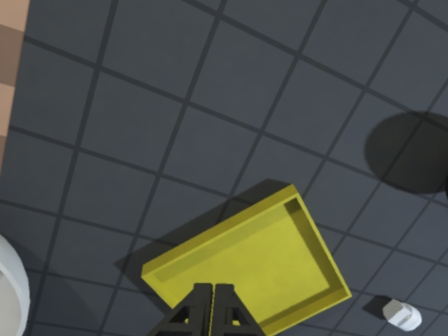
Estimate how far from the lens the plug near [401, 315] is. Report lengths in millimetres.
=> 276 millimetres.
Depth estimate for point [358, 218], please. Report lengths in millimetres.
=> Depth: 244 millimetres.
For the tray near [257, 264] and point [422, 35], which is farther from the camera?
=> My answer is the tray near [257, 264].
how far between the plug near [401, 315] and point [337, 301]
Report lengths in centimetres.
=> Roughly 6.9 centimetres.
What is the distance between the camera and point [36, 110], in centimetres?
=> About 18.7 centimetres from the camera.
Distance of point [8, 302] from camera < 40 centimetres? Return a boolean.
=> true
